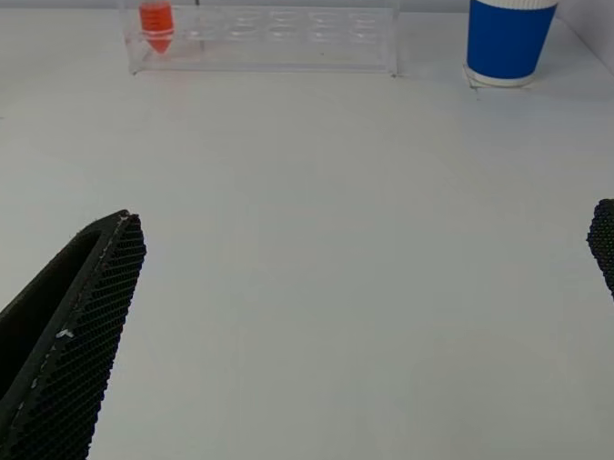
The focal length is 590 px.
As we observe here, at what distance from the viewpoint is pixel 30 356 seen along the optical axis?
0.295ft

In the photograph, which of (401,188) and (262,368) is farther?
(401,188)

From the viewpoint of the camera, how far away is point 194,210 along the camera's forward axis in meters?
0.368

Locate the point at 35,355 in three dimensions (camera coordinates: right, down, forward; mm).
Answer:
(-41, 19, 89)

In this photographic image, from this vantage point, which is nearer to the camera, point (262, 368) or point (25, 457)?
point (25, 457)

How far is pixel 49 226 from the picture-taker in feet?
1.168

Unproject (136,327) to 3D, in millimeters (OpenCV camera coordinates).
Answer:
(-83, 48, 291)

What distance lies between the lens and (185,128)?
45.1cm

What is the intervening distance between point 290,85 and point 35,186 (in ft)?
0.728

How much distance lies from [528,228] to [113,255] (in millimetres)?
292

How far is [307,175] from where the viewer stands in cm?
39.7

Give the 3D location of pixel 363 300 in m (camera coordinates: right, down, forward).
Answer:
(0.029, 0.036, 0.304)

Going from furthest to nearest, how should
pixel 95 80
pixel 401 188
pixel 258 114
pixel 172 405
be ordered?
pixel 95 80 > pixel 258 114 > pixel 401 188 > pixel 172 405

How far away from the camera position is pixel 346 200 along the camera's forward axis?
374 millimetres

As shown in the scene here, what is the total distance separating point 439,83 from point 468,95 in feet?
0.097

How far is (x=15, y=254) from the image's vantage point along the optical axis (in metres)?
0.337

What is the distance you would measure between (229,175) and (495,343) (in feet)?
0.673

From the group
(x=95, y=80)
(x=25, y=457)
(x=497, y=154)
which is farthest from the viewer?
(x=95, y=80)

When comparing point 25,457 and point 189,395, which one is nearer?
point 25,457

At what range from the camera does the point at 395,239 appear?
343 millimetres

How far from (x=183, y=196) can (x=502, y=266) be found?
7.81 inches

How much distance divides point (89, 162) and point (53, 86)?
0.456 feet

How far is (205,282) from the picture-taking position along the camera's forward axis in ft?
1.039
